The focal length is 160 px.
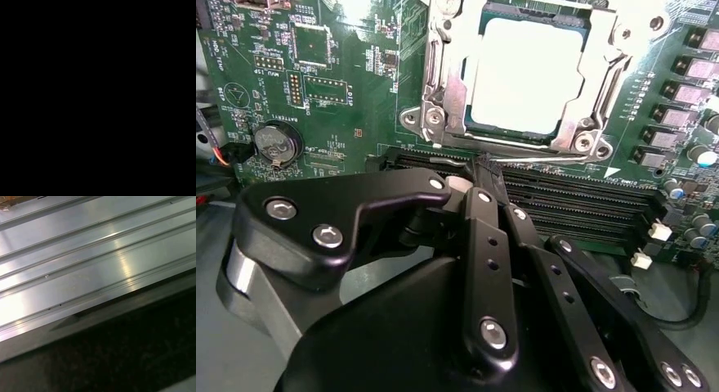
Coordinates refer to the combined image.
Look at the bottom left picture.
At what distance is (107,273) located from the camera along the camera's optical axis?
208 mm

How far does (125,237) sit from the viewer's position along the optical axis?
0.697ft

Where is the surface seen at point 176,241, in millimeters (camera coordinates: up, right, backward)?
(69, 103, -220)

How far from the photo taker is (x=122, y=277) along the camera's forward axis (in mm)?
209

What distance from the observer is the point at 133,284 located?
0.210 meters

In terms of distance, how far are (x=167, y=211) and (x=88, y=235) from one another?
0.366 ft

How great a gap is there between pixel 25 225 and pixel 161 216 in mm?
178

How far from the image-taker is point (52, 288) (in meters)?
0.199

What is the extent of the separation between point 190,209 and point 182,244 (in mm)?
50

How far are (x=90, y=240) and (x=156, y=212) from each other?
0.316 feet

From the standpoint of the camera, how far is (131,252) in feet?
0.698

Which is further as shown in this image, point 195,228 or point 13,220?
point 195,228

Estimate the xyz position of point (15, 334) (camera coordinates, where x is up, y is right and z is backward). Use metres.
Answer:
(-0.049, -0.101, -0.189)

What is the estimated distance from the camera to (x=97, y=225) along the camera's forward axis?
0.684 ft

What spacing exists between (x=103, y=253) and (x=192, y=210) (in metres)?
0.136

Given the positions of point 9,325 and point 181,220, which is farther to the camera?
point 181,220

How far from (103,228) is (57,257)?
70 millimetres

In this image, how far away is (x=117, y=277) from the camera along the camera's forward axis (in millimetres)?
209

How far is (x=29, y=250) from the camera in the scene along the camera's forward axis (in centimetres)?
19.6

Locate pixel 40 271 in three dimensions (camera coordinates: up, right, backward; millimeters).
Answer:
(28, -72, -197)

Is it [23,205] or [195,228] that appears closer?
[23,205]
